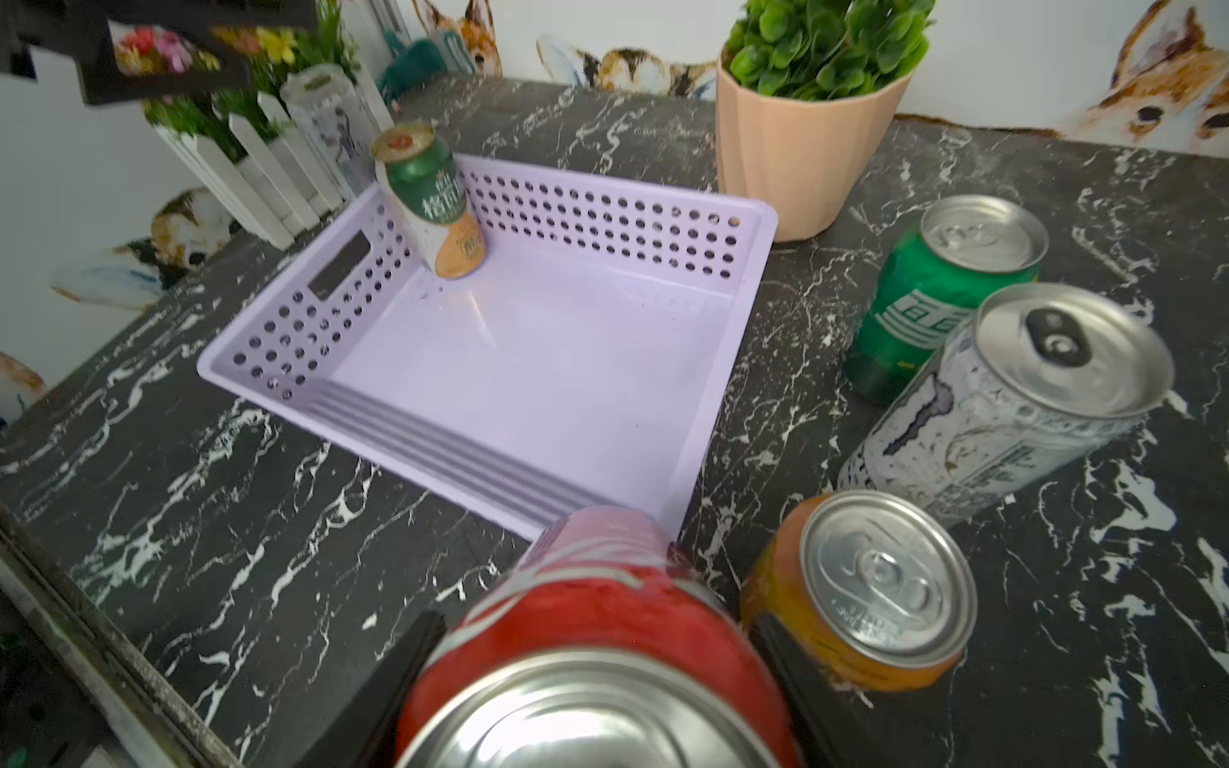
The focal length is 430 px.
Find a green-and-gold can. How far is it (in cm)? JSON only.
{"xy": [416, 169], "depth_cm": 34.4}
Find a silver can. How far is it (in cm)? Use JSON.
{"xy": [1052, 372], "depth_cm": 14.7}
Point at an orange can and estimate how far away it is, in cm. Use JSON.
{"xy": [864, 577], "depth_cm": 15.0}
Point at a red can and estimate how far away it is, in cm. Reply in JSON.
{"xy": [501, 702], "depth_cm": 5.7}
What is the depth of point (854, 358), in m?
0.293
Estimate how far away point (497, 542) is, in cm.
29.0
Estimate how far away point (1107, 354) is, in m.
0.147
